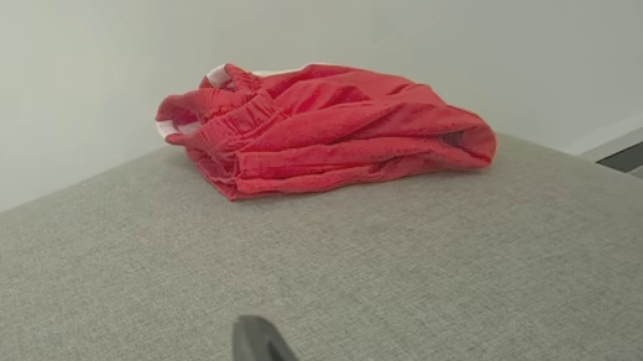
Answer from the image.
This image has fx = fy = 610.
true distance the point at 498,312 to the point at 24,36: 486 mm.
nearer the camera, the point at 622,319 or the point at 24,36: The point at 622,319.
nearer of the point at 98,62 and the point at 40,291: The point at 40,291.
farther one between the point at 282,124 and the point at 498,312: The point at 282,124.
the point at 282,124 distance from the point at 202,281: 111 mm.
